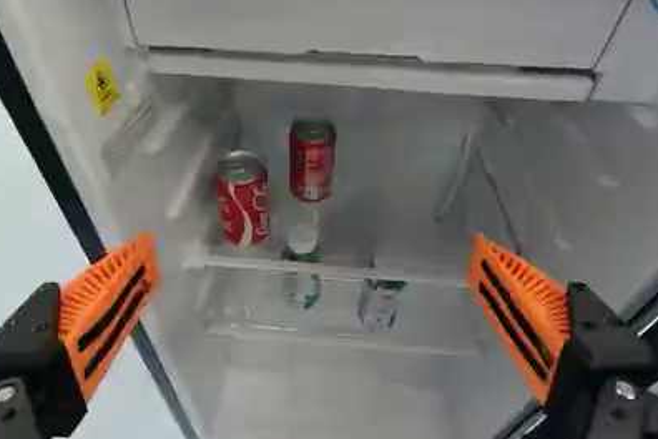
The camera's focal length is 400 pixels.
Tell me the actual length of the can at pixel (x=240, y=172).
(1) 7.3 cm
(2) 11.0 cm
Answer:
2
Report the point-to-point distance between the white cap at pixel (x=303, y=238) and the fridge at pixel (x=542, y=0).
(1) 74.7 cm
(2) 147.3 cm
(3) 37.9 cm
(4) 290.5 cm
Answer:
3
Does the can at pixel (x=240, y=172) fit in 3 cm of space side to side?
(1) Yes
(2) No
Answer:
2
